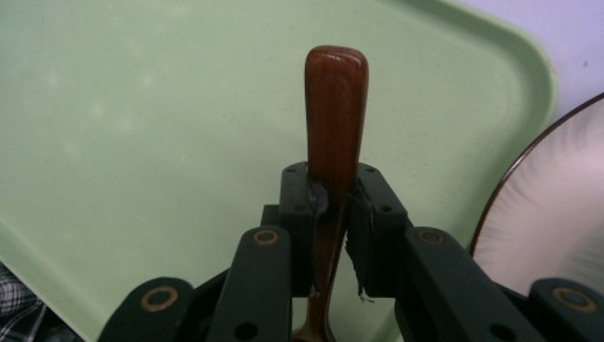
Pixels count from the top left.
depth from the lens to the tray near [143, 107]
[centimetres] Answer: 19.5
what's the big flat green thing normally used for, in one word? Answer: carrying
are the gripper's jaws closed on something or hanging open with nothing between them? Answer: they're closed on something.
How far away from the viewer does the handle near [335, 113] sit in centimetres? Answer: 8.3
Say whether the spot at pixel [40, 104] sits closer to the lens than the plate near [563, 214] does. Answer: No
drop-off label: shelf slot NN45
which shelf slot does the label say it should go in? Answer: it should go in shelf slot NN45.
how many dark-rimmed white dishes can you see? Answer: just one
